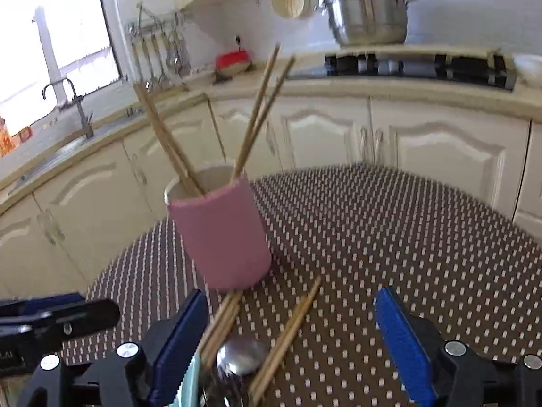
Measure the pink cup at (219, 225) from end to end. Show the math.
True size ≈ 12.9 cm
Endpoints: (198, 171), (244, 289)
Apparent size = √((244 - 198)² + (289 - 171)²) = 127 px
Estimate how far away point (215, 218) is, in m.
0.24
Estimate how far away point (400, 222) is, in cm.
32.4
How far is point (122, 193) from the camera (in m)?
1.04
